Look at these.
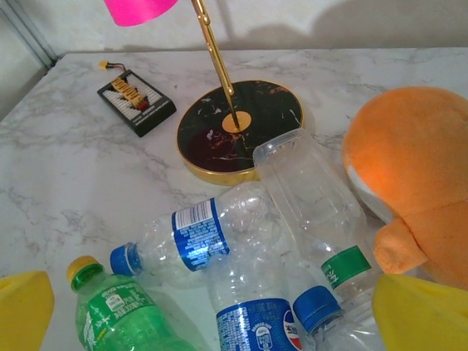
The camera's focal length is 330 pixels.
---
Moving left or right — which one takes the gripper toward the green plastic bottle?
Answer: Left.
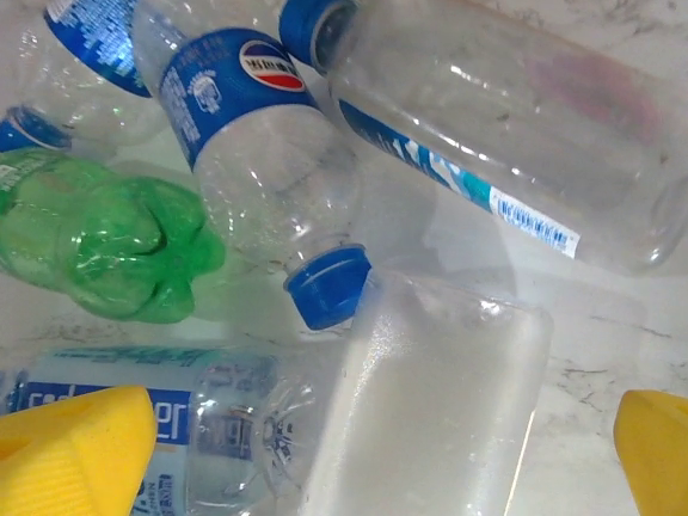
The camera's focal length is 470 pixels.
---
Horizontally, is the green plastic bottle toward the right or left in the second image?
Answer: Left.
